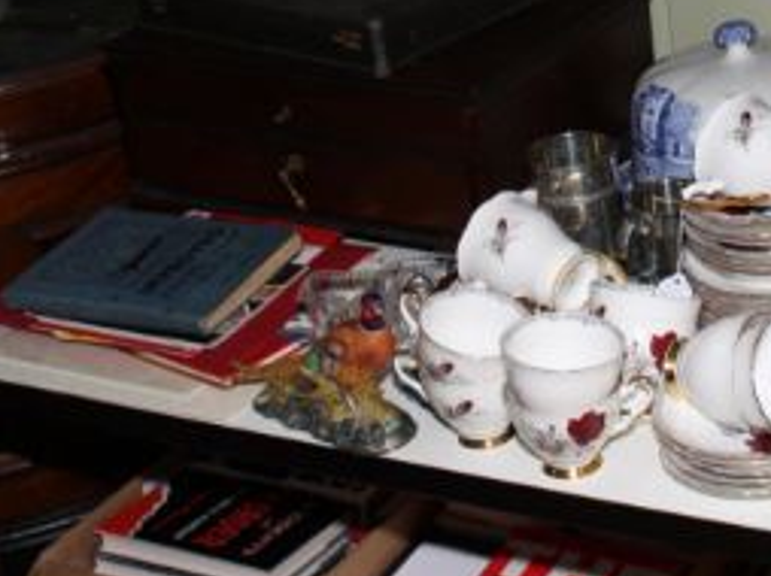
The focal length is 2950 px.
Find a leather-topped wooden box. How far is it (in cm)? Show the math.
Location: (380, 125)
Endpoints: (132, 156), (648, 65)
Apparent span = sqrt((648 - 132)^2 + (156 - 65)^2) = 524 px
True span ≈ 45.5 cm
Depth = focal length * true span / apparent span = 2950 * 45.5 / 524 = 256.2 cm
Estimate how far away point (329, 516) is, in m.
2.632
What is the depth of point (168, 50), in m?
2.608
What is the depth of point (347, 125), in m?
2.527
